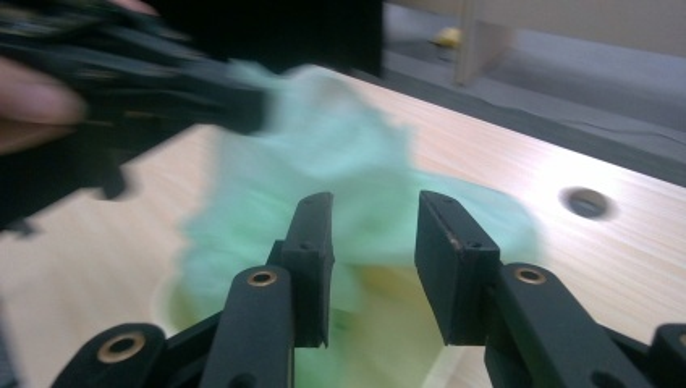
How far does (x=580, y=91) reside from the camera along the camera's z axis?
172.8cm

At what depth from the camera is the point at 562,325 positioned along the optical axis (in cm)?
5.5

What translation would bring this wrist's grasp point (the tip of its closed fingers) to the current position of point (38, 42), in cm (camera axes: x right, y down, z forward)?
(-13.7, -7.0, 3.4)

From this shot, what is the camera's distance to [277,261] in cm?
7.8

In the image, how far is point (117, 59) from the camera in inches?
6.57

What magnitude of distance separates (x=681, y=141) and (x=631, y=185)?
4.708 feet

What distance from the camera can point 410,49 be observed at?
2251 mm

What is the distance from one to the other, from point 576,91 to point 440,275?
2.072m

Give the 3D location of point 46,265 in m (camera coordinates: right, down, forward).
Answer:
(-0.356, 0.086, 0.420)

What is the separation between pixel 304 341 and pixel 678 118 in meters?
2.056

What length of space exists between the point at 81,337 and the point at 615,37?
5.812 feet

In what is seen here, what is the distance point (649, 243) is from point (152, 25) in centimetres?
46.1

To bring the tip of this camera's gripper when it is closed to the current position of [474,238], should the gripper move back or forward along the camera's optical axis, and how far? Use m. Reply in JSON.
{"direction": "back", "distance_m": 0.035}

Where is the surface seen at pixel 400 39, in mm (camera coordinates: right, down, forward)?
(392, -1049, 2373)

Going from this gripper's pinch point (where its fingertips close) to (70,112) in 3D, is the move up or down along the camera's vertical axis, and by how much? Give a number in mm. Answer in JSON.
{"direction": "up", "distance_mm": 39}

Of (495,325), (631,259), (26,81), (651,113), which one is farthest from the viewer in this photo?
(651,113)

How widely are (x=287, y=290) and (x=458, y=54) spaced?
6.398ft

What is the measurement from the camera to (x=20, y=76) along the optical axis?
131 mm

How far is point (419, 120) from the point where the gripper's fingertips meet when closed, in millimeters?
465

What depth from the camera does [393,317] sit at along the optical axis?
1.065 feet

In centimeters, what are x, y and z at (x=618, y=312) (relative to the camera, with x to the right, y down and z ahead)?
(24.3, 10.4, 30.6)

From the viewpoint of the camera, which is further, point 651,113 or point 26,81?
point 651,113

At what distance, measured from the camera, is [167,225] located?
445mm

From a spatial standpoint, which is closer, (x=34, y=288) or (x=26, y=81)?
(x=26, y=81)

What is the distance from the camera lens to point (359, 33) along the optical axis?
1545 mm

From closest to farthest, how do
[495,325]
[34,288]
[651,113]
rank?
[495,325] → [34,288] → [651,113]

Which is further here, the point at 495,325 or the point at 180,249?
the point at 180,249
